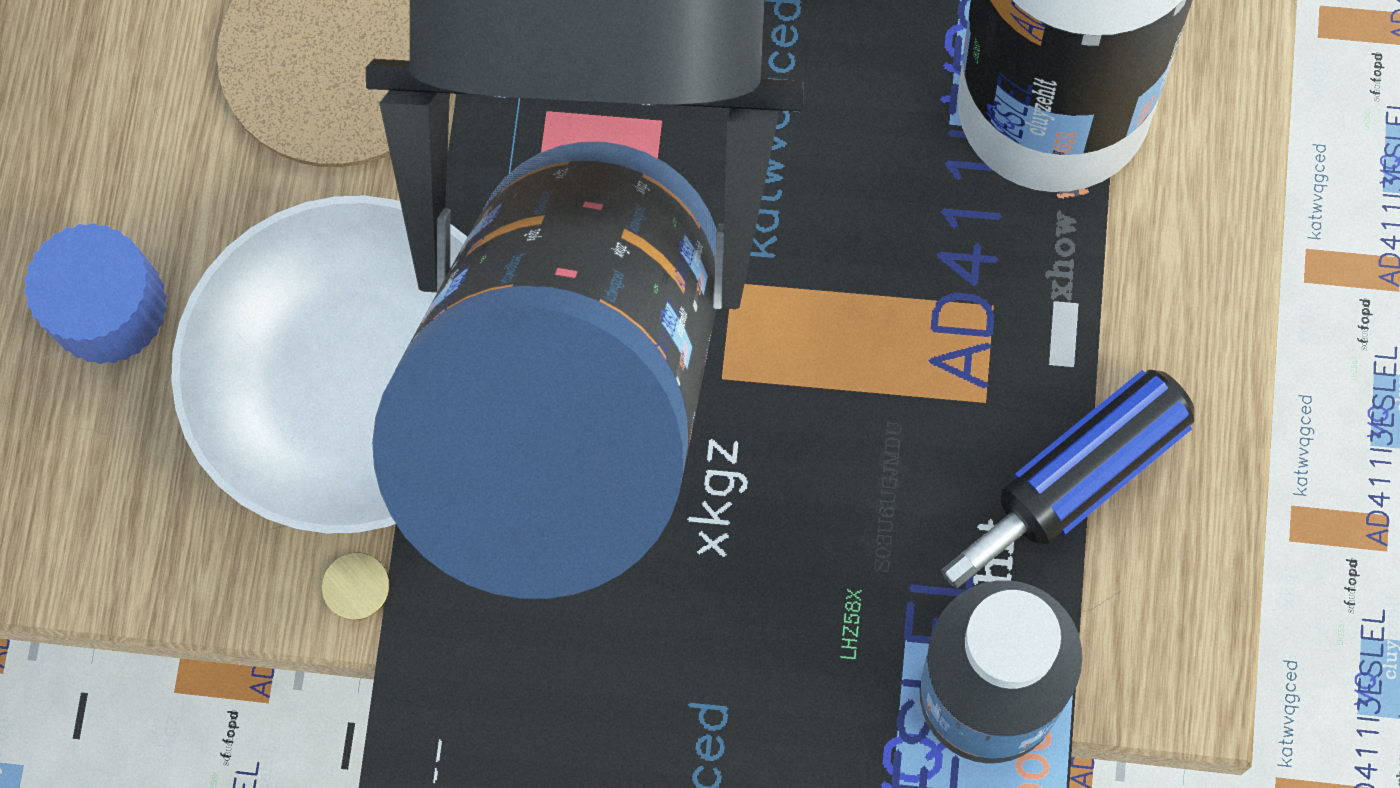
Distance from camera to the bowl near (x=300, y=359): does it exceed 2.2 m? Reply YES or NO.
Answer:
NO.
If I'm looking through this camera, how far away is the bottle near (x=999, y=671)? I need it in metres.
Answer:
0.810 m.
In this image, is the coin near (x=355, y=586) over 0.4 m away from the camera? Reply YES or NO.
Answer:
YES.
